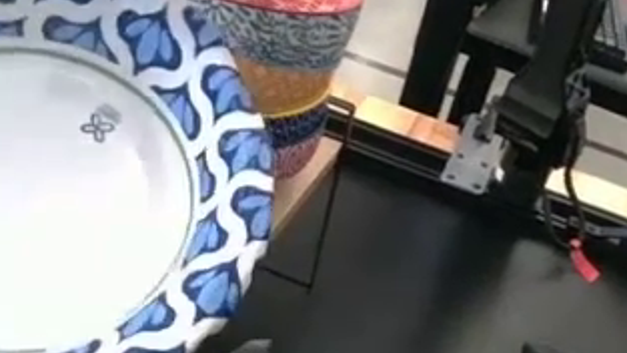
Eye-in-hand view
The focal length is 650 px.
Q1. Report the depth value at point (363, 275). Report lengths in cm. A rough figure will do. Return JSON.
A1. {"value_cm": 61}

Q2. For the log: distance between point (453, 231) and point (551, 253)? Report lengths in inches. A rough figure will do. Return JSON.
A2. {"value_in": 4}

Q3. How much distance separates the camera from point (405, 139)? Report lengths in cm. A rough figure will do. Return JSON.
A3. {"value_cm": 81}

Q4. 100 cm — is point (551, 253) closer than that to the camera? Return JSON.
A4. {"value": true}

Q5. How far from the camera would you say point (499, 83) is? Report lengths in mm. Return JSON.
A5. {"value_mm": 1148}

